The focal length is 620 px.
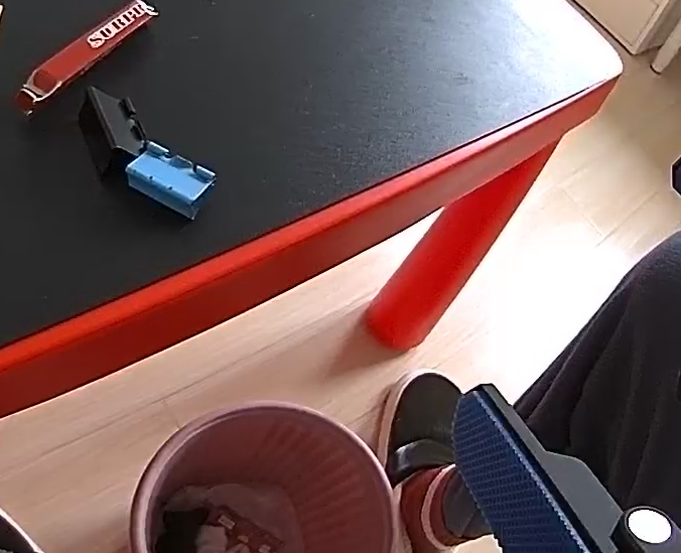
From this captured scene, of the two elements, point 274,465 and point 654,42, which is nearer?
point 274,465

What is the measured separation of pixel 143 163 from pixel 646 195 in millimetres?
1182

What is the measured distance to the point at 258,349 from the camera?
2.444 ft

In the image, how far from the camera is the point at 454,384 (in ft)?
2.481

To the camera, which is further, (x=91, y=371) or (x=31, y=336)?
(x=91, y=371)

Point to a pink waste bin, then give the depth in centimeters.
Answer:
[264,528], 61.4 centimeters

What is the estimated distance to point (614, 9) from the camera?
4.792 ft

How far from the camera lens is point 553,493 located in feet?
0.279

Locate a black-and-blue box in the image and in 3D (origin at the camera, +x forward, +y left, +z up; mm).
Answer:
(148,155), at (244, 78, 50)

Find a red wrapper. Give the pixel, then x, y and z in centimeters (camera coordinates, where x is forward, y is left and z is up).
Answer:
(88, 54), at (25.9, 11.5, 10.4)

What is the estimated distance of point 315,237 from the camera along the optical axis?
0.267 metres

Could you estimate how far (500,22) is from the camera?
407 mm

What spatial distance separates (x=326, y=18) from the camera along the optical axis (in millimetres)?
349

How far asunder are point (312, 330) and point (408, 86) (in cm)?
48.2

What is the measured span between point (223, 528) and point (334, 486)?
0.468 ft

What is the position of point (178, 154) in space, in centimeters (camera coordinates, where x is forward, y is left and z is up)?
(26.3, 7.1, 5.4)

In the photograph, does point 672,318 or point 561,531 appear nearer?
point 561,531

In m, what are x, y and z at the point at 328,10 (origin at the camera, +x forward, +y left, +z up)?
(0.353, 0.002, 0.160)

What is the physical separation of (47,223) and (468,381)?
0.676 m

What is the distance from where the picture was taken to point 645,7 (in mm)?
1391
